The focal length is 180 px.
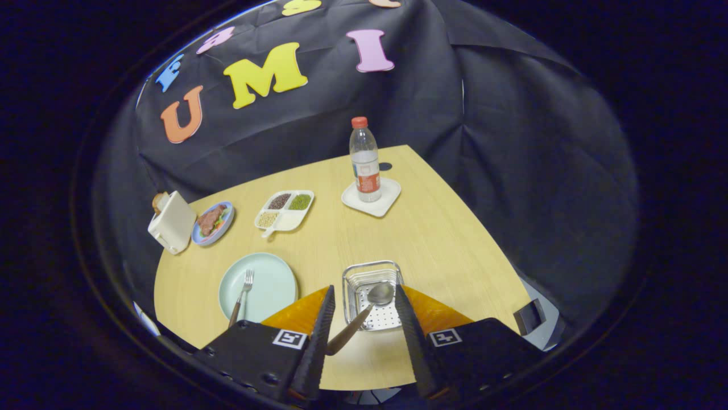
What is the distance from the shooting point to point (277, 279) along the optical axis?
0.311 m

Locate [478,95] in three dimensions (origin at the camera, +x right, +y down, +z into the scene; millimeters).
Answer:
(484, -580, 535)

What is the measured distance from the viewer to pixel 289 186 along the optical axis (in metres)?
0.580

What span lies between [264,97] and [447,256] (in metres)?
0.893

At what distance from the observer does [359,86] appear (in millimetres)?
602

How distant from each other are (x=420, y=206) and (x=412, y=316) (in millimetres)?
367

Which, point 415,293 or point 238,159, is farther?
point 238,159

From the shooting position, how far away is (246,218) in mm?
479

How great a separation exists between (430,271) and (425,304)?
22.2 cm

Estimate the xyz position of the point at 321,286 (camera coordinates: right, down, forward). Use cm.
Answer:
(-8.8, 16.1, 30.4)

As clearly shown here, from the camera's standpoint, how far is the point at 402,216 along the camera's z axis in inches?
16.46

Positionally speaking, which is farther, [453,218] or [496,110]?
[496,110]

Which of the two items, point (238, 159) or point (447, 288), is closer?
point (447, 288)

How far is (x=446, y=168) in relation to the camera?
921 mm

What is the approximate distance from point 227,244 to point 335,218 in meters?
0.341

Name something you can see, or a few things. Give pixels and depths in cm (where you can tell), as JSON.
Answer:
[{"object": "white coaster", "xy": [379, 207], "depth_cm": 43.9}, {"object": "desk", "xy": [443, 239], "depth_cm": 35.4}, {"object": "wire cutlery holder", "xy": [372, 296]}]

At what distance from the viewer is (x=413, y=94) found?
2.125 ft

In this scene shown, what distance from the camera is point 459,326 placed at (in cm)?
6.6
